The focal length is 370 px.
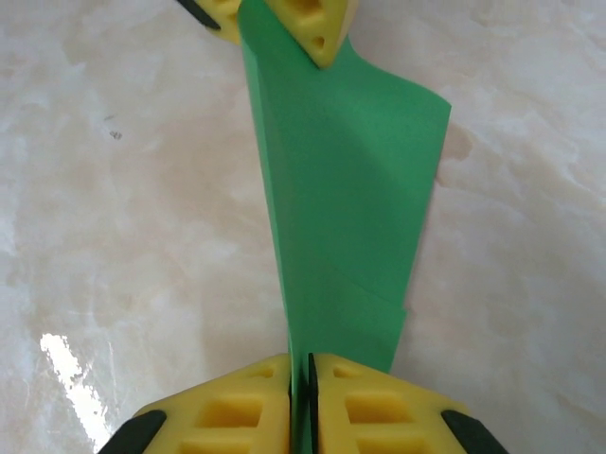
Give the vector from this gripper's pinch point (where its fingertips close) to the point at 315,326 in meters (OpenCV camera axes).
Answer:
(0.003, -0.007, 0.018)

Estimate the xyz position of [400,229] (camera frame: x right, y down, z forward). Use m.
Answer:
(0.035, -0.001, 0.136)

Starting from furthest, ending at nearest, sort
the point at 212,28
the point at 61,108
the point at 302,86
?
the point at 61,108 → the point at 302,86 → the point at 212,28

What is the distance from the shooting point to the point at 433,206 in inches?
5.61

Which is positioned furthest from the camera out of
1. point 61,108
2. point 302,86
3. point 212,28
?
point 61,108

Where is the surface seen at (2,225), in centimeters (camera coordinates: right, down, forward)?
(-11.3, -0.2, 13.9)

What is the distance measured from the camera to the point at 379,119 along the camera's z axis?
147mm

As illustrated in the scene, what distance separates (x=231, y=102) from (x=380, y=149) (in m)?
0.068

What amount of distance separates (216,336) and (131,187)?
0.224 ft

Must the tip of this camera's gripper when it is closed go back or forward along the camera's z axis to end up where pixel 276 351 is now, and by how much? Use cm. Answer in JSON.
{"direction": "forward", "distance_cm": 2.9}

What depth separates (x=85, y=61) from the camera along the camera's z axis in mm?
171

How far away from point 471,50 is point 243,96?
10.9cm

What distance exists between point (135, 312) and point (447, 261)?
0.364ft

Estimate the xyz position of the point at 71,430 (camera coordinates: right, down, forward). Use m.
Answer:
(-0.071, 0.061, 0.113)

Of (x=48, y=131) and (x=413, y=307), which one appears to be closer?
(x=413, y=307)

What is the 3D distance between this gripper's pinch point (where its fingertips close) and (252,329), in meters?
0.036

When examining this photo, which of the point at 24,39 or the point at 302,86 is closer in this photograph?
the point at 302,86

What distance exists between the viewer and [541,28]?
179mm

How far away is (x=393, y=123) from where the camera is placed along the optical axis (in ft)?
0.490

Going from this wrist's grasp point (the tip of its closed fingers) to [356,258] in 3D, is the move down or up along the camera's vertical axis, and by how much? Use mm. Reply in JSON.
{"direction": "up", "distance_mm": 26}

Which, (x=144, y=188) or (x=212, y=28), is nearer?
(x=212, y=28)

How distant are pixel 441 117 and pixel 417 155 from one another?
0.024 m

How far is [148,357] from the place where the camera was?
0.121m

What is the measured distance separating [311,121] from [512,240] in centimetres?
8.6

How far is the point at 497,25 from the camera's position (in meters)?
0.180

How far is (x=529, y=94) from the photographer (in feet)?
0.538

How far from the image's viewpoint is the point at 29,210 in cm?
14.1
